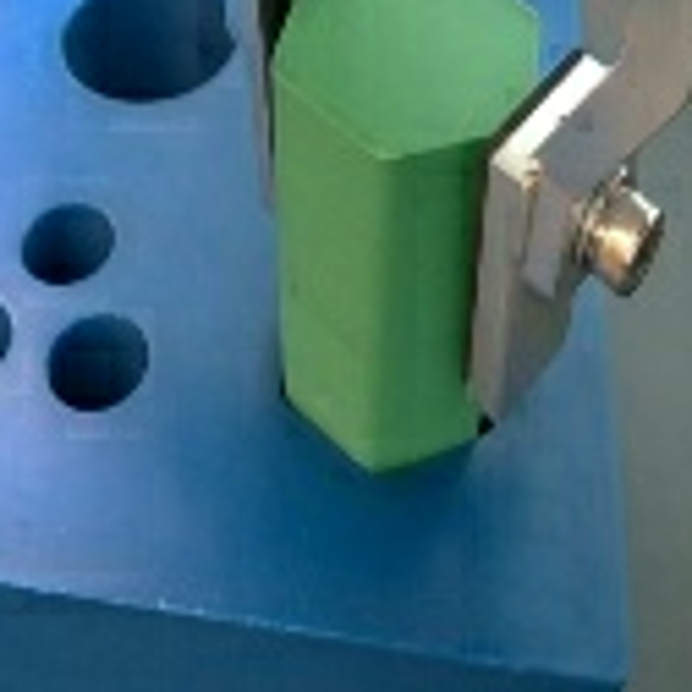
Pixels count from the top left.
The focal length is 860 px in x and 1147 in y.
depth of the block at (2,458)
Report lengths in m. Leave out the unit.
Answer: 0.149
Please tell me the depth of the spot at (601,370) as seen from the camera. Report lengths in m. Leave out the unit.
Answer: 0.167
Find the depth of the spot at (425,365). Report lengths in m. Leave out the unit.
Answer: 0.140
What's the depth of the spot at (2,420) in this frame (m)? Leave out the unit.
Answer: 0.153
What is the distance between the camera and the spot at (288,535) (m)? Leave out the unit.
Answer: 0.145
